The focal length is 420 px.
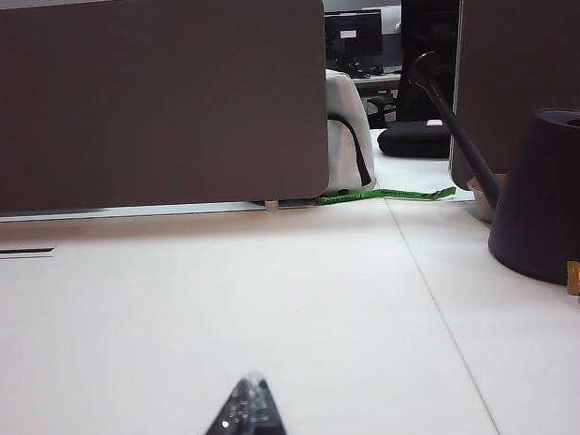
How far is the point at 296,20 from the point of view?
61.4 centimetres

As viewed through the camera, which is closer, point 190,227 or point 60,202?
point 190,227

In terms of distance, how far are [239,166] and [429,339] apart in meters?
0.425

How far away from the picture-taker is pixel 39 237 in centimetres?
69.6

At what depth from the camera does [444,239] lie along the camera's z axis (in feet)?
1.919

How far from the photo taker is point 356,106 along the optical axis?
74.1cm

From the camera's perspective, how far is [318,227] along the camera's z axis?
25.69 inches

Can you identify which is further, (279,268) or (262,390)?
(279,268)

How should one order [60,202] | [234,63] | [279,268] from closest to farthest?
1. [279,268]
2. [234,63]
3. [60,202]

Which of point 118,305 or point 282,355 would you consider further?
point 118,305

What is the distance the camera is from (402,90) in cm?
302.3

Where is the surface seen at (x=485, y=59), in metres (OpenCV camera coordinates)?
(0.290, -0.235, 0.632)

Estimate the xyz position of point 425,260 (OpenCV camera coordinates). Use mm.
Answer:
(169, 54, 533)

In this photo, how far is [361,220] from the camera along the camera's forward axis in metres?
0.670

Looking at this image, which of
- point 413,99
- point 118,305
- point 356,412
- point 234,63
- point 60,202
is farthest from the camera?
point 413,99

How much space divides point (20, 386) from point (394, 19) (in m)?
3.915

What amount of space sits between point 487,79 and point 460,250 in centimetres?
27.6

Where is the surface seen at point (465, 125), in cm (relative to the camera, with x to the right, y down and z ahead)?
(27.7, -14.5, 67.2)

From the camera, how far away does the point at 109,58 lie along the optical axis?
0.645 meters

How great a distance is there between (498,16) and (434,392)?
1.764 feet

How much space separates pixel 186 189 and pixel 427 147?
586 millimetres

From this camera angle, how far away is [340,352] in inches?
15.14

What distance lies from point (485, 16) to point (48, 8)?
635 millimetres
